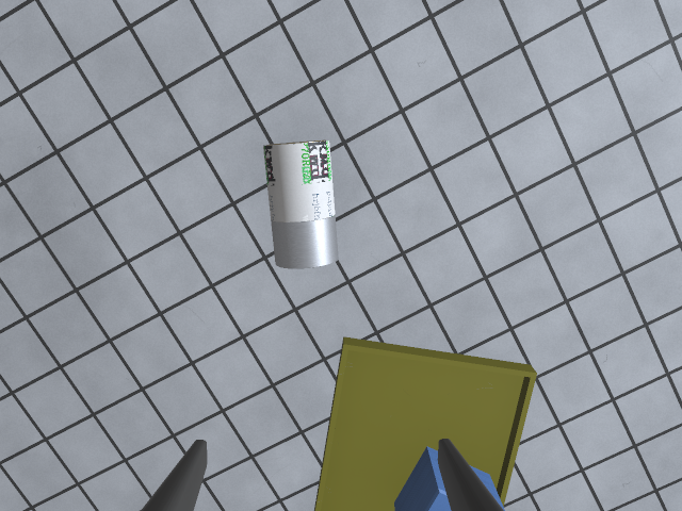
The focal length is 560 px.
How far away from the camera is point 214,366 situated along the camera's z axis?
0.323 metres

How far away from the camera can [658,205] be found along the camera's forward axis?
0.303 meters

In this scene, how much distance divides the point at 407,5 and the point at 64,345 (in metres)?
0.263

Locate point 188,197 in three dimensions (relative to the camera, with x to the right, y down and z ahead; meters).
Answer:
(-0.082, -0.031, 0.302)

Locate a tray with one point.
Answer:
(412, 415)

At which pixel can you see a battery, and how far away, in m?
(302,203), 0.270 m

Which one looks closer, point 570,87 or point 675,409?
point 570,87

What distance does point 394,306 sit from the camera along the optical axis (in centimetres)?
31.5

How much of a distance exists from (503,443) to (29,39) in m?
0.339

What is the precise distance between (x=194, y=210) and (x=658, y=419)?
0.293 m

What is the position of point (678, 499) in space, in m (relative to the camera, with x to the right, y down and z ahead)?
(0.205, 0.149, 0.342)

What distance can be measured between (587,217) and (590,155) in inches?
1.30

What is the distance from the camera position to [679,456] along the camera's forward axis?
0.335 m

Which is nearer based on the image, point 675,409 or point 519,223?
point 519,223

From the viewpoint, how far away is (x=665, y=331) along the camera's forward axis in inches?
12.53

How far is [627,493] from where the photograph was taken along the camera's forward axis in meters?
0.341

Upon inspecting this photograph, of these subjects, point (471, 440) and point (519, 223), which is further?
point (471, 440)

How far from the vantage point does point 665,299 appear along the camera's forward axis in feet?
1.031

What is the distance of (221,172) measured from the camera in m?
0.299
